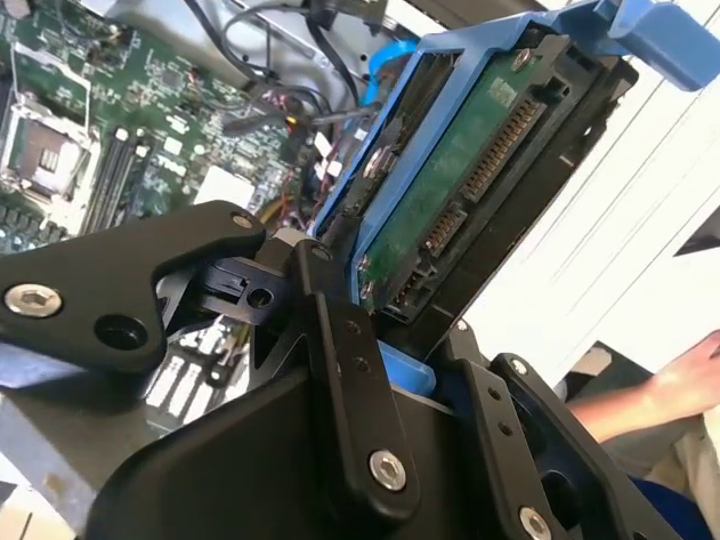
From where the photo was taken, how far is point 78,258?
0.250 ft

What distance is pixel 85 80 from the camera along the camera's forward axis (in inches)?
15.73

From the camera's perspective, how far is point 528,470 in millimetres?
81

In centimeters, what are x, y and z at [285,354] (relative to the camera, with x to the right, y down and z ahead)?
(-1.6, 1.8, 9.8)

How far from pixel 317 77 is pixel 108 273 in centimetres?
38.1

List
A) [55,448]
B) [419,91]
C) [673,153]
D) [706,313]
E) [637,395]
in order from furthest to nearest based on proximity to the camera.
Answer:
1. [637,395]
2. [706,313]
3. [673,153]
4. [419,91]
5. [55,448]

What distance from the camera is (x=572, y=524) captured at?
0.296 feet

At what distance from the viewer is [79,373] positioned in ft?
0.202

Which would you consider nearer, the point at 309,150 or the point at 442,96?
the point at 442,96

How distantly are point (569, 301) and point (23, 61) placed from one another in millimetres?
611

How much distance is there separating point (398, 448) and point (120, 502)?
39 mm

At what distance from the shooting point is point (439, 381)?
0.110m

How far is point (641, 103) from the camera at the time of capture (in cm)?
42.2

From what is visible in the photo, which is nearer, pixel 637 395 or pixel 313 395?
pixel 313 395

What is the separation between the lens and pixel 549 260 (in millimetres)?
508

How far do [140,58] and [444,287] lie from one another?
1.329ft

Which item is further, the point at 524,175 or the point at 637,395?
the point at 637,395

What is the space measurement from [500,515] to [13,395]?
73 millimetres

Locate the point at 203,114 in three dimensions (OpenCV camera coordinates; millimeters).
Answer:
(-145, -144, 416)

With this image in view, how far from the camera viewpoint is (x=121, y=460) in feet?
0.202

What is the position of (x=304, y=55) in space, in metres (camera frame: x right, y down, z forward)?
(-0.051, -0.194, 0.406)

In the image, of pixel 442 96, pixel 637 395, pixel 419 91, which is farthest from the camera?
pixel 637 395

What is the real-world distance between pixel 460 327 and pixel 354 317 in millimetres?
41
